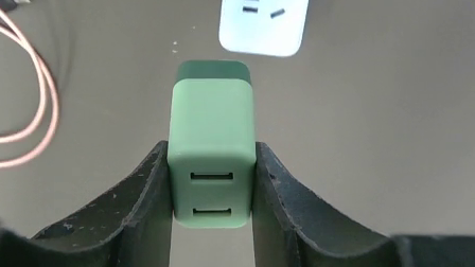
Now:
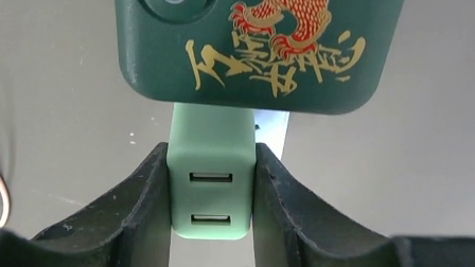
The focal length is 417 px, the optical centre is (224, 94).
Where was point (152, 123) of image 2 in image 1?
[191, 31]
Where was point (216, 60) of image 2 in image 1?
out of view
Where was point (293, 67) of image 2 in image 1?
out of view
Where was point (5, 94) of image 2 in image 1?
[75, 3]
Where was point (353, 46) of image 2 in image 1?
out of view
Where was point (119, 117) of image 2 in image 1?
[166, 25]
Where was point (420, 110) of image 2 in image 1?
[408, 22]
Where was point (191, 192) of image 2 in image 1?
moved
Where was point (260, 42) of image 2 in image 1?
out of view
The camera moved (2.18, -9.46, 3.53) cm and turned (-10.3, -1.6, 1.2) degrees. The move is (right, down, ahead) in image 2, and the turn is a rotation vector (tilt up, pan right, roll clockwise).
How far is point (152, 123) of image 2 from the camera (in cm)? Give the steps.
Match in image 1: (191, 31)
Lens distortion: small
Without the rotation = (191, 31) rotated by (10.3, 1.6, -1.2) degrees = (199, -48)
Disparity in y = -48 - 123 = -171 px
Pixels from centre = -48 - 94 = -142 px
Depth = (focal length · move down - pixels from centre · move ahead) / disparity = (417 · (-9.46) - (-142) · 3.53) / (-171) = (-3944.82 - (-501.26)) / (-171) = -3443.56 / (-171) = 20.1 cm
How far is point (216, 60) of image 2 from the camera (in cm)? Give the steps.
Match in image 1: out of view, so can't triangulate
Estimated depth ≈ 8.5 cm
